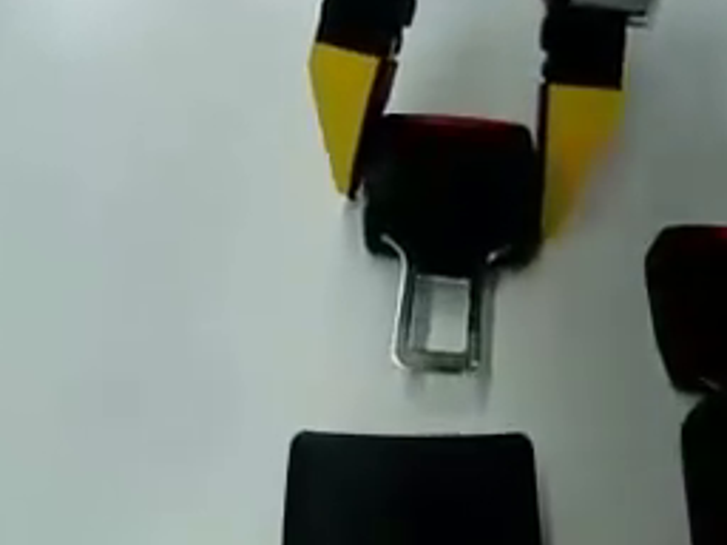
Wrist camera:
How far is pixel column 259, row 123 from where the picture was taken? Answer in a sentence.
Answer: From where the picture was taken, pixel column 259, row 123 is about 9.1 in away.
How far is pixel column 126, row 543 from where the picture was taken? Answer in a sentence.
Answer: From where the picture was taken, pixel column 126, row 543 is about 5.4 in away.
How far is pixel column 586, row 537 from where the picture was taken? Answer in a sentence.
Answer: From where the picture was taken, pixel column 586, row 537 is about 5.2 in away.
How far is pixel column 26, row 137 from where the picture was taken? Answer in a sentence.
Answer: From where the picture was taken, pixel column 26, row 137 is about 9.6 in away.
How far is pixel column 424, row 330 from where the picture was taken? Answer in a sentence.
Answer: From where the picture was taken, pixel column 424, row 330 is about 6.7 in away.
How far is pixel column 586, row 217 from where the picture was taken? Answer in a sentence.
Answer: From where the picture was taken, pixel column 586, row 217 is about 7.6 in away.
